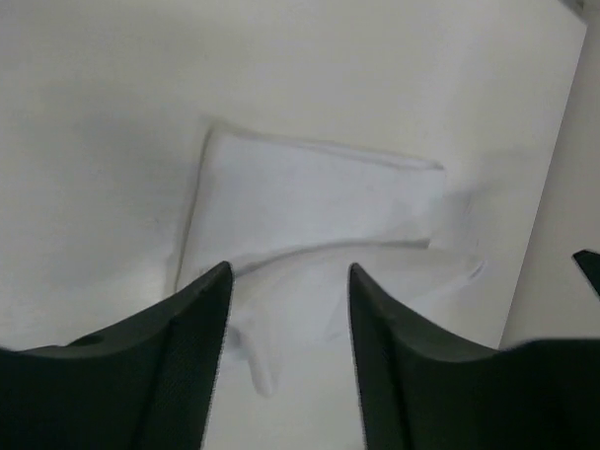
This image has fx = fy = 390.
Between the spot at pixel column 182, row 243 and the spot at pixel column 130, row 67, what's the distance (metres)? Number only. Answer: 0.114
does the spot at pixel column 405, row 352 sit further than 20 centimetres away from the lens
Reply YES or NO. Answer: NO
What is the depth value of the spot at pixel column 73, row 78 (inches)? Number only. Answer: 7.9
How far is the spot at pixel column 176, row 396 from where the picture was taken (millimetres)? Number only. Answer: 85
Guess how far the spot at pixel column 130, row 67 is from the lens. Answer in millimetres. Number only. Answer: 216
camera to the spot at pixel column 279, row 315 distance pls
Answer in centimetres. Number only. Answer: 34.7
